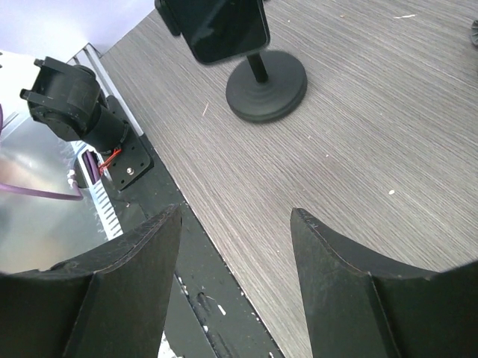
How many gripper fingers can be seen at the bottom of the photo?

Two

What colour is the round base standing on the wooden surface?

Black

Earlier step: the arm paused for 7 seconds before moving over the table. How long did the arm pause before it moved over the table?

7 seconds

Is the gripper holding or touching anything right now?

No, its fingers are open with nothing between them.

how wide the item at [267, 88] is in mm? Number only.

112

